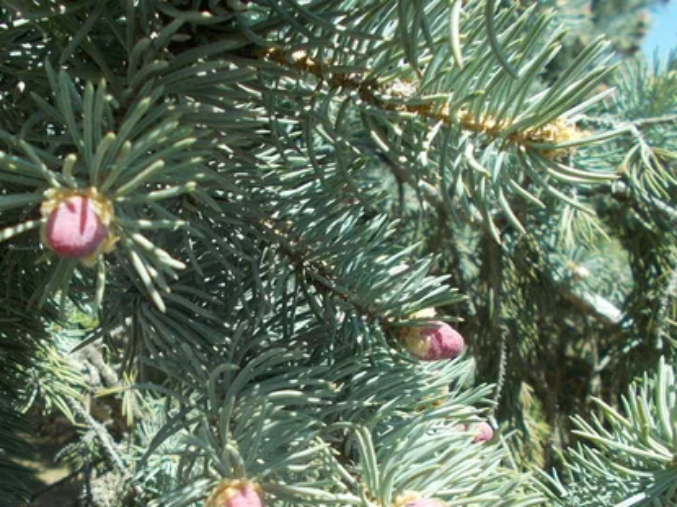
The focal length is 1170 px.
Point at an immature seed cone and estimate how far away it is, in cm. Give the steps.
Position in the image: (75, 224)
Edges: (44, 201), (110, 248)
Apparent size = √((110 − 44)² + (248 − 201)²) = 81 px
Real size ≈ 1.5 cm
Depth = focal length × real size / apparent size = 1170 × 1.5 / 81 = 21.7 cm
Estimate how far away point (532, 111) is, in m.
0.245
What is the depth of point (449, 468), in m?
0.255
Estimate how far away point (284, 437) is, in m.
0.248
